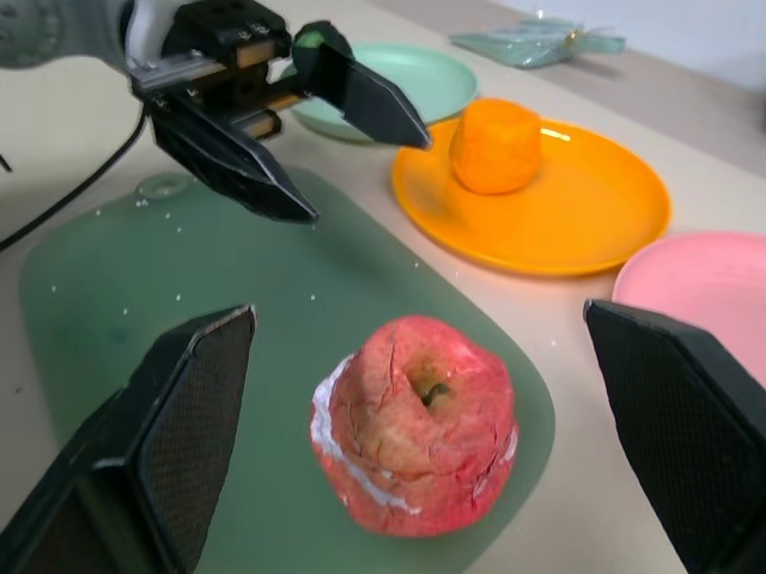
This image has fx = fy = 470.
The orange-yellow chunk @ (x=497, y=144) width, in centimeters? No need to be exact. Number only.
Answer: 7
